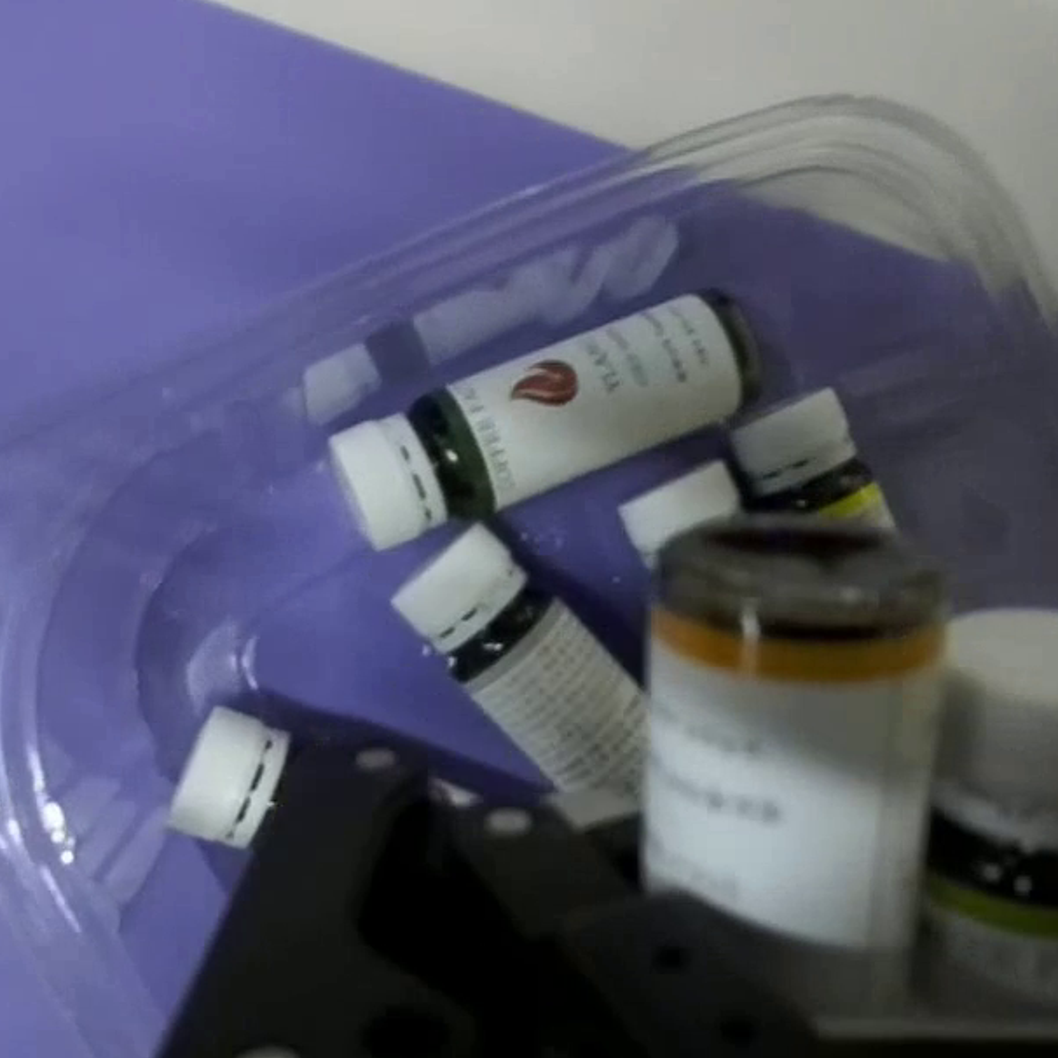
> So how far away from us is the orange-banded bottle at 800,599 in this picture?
It's roughly 10.5 cm from the lens.
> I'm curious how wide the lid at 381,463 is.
1.6 cm, roughly.
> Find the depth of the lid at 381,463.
Somewhere near 21.8 cm.
